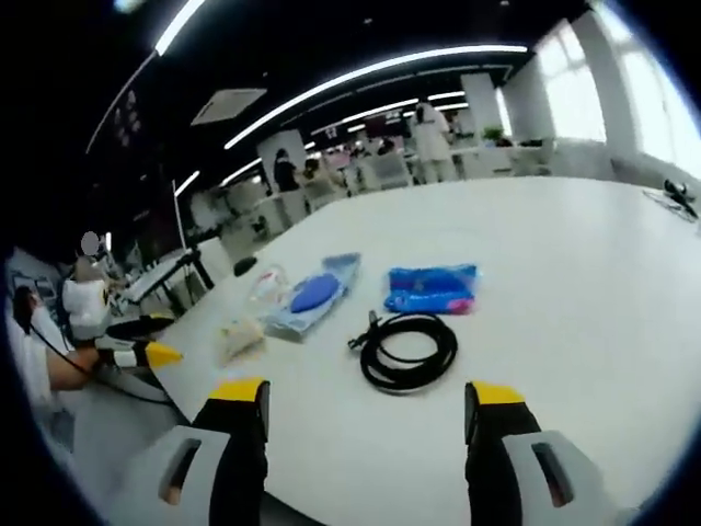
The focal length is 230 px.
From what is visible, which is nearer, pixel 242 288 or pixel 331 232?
pixel 242 288

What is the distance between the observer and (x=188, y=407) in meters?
0.238

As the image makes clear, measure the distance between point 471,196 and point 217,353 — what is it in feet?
2.791

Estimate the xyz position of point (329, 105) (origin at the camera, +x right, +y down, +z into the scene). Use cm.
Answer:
(-80.8, -418.4, 462.1)

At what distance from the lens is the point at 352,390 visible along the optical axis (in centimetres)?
23.0

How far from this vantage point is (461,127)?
14.593 feet

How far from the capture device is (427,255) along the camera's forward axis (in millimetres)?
440

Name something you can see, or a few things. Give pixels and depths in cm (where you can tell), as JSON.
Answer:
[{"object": "black cable", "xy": [409, 351]}, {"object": "blue packet", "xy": [433, 288], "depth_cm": 32.5}]

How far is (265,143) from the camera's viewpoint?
4660mm

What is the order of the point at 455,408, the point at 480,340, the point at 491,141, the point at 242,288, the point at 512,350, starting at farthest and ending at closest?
the point at 491,141
the point at 242,288
the point at 480,340
the point at 512,350
the point at 455,408

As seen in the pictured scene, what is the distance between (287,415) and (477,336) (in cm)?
23.6

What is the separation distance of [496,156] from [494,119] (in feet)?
9.648

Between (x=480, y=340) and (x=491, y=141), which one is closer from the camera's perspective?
(x=480, y=340)

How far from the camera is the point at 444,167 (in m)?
2.510

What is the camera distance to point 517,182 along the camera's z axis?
0.775 m

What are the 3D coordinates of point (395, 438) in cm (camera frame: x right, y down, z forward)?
(3.1, 14.8, 16.9)

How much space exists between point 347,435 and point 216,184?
5781 millimetres

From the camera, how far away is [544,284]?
0.267 metres
